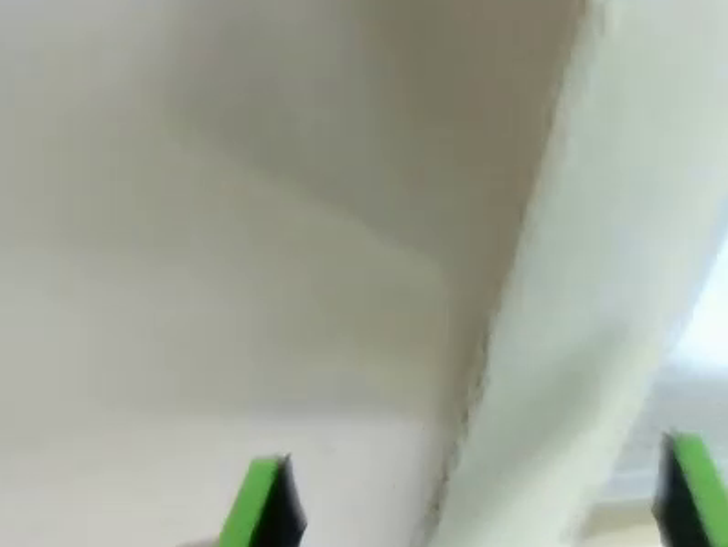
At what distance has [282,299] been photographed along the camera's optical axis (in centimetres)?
28.9

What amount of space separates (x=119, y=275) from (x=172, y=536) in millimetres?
165

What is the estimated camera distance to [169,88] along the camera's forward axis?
23.5 cm

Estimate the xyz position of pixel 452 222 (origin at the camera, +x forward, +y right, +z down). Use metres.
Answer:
(0.290, 0.039, -0.023)

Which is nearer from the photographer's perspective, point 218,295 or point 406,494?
point 218,295

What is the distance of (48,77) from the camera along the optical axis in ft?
0.728

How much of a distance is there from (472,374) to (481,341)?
2.1cm

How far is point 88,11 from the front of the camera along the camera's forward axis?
21.4cm

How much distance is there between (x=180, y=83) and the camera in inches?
9.26

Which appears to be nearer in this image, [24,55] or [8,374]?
[24,55]

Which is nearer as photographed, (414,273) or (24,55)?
(24,55)

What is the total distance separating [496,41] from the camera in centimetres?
25.3

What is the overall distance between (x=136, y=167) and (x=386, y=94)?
10.2cm

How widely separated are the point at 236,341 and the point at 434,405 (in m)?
0.111

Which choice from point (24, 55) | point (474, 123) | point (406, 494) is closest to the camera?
point (24, 55)

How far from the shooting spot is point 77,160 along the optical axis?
0.239m

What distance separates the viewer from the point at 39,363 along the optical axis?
10.80 inches

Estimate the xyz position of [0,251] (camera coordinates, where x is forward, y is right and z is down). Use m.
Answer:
(0.247, -0.151, -0.009)

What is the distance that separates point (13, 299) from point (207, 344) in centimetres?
8.9

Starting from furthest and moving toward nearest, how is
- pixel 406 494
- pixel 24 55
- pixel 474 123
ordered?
pixel 406 494 → pixel 474 123 → pixel 24 55

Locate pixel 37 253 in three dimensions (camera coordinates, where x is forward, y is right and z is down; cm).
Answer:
(25.2, -13.5, -0.8)

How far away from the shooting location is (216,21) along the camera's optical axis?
0.227 metres

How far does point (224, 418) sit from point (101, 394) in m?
0.060
